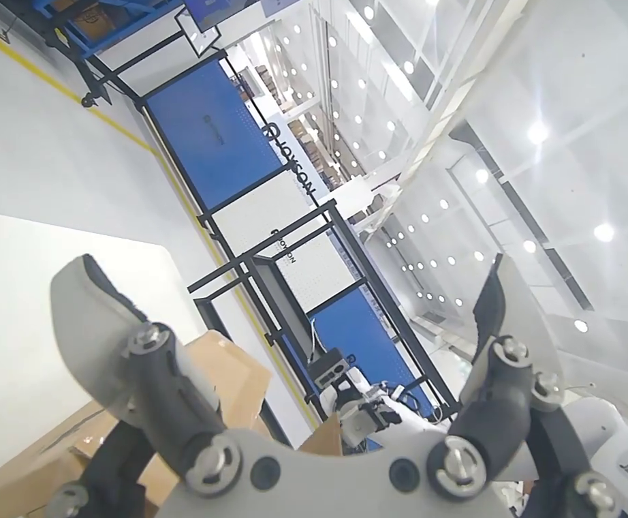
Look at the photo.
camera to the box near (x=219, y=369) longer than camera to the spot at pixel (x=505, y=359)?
yes
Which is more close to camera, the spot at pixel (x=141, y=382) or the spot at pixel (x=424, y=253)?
spot at pixel (x=141, y=382)
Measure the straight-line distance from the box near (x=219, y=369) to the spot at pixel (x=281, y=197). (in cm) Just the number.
302
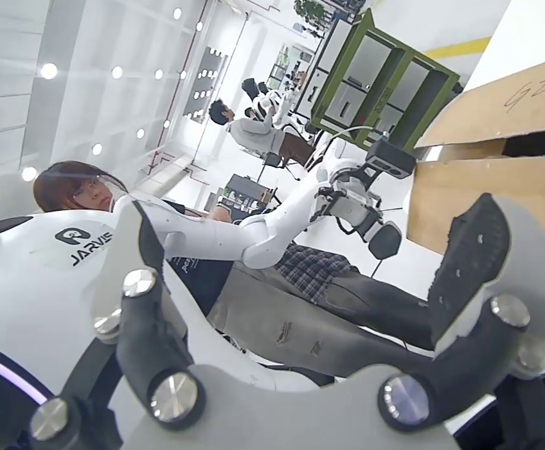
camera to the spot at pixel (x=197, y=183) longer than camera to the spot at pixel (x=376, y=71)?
yes
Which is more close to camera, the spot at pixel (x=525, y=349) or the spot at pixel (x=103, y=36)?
spot at pixel (x=525, y=349)
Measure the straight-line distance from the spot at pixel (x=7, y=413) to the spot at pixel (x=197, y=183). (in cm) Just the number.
613
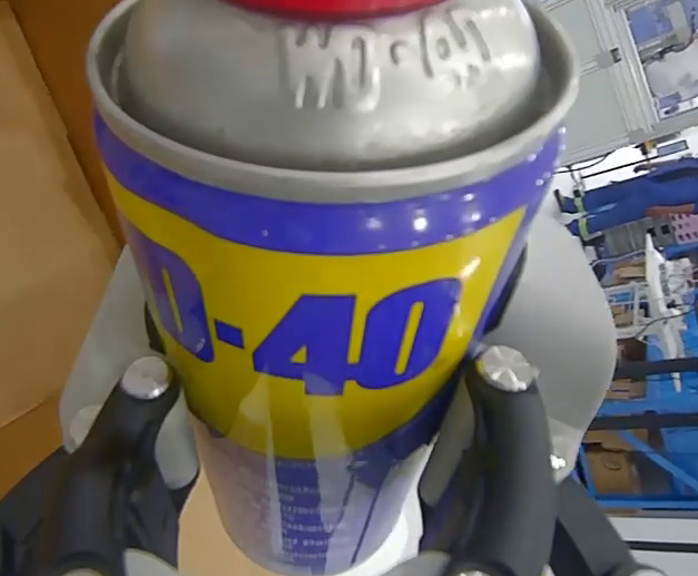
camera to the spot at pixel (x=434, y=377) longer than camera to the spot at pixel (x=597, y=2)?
no
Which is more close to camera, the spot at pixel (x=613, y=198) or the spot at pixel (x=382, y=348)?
spot at pixel (x=382, y=348)
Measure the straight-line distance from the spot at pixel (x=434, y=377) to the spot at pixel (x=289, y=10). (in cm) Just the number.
6
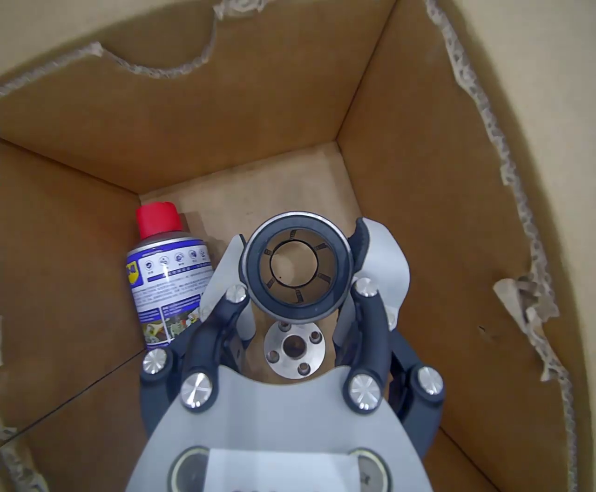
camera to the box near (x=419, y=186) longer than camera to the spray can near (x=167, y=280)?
no
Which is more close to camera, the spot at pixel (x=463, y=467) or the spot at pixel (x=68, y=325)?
spot at pixel (x=68, y=325)
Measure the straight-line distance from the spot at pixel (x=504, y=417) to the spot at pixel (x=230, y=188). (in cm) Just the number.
26
